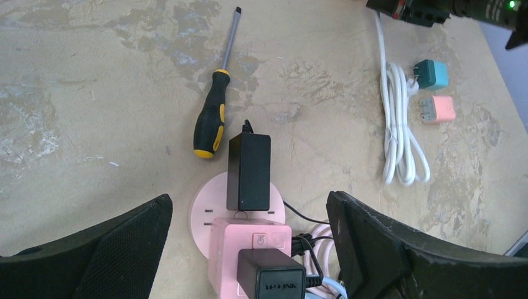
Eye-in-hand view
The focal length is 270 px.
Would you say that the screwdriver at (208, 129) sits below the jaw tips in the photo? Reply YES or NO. NO.
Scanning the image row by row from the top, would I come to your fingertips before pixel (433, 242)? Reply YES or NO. YES.
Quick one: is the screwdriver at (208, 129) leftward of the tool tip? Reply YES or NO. YES
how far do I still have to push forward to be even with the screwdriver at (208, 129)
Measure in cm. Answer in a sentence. Projected onto the approach axis, the distance from the fingertips to the screwdriver at (208, 129) comes to 12.0 centimeters.
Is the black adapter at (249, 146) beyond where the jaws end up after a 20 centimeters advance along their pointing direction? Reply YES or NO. NO
